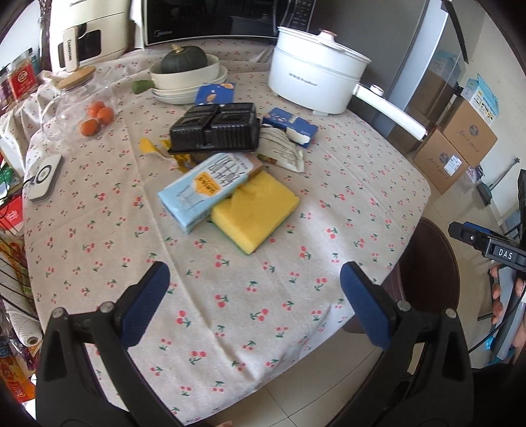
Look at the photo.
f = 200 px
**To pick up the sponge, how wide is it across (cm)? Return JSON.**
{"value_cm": 6.2}

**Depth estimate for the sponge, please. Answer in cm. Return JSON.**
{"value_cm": 22.1}

